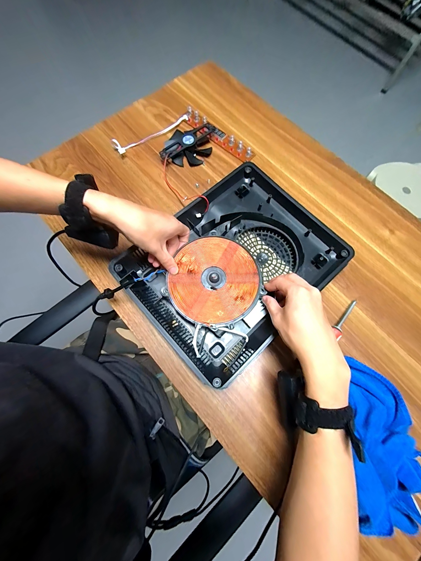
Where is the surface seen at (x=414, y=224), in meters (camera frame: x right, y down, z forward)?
(0.443, -0.122, 0.480)

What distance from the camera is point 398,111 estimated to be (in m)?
1.790

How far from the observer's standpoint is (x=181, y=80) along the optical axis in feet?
1.934

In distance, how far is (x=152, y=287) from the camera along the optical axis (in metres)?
0.409

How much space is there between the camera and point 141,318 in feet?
1.338

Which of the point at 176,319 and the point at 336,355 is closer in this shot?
the point at 336,355

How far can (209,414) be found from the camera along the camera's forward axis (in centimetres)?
36.1

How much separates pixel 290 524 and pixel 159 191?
0.558m

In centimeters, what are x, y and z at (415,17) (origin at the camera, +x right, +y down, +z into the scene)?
(130.6, -167.7, 142.0)

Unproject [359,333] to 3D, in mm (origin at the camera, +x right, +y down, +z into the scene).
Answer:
(275, 98, 406)

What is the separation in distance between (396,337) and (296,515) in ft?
1.105

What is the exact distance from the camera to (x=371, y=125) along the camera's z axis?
6.417 ft

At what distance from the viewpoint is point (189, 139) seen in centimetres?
49.7

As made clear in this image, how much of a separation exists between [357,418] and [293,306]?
0.189 meters

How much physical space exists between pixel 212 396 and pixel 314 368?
187 mm

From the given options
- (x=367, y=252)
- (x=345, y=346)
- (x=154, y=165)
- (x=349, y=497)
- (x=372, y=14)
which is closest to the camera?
(x=349, y=497)

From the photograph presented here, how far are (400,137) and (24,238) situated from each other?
243.8cm

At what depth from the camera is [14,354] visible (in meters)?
0.329

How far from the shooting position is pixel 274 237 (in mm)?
440

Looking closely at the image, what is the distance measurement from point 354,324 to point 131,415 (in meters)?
0.451

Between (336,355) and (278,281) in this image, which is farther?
(278,281)

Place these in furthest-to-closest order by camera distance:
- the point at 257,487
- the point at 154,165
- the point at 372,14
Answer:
the point at 372,14
the point at 154,165
the point at 257,487
